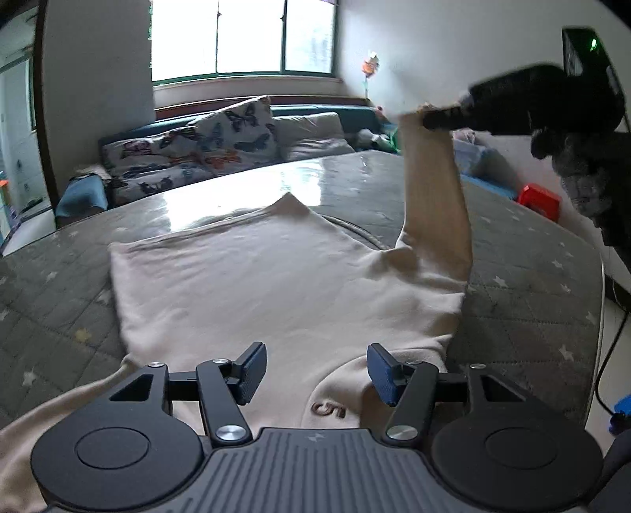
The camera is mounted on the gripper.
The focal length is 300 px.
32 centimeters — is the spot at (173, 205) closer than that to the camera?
No.
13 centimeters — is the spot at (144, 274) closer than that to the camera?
No.
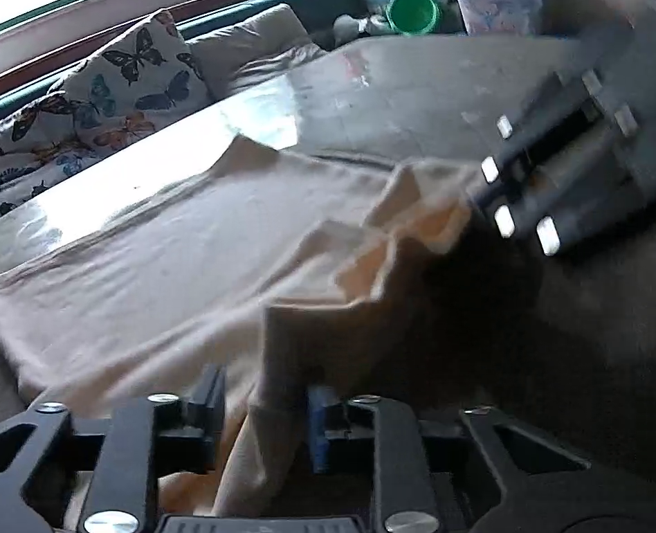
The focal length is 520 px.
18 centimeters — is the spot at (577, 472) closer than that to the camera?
Yes.
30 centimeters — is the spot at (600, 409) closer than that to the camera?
Yes.
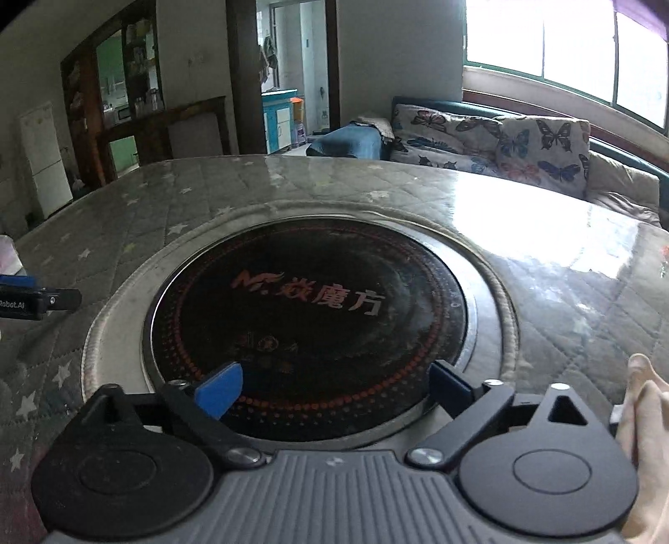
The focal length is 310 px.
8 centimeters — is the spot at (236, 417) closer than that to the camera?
No.
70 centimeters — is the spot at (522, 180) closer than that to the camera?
No.
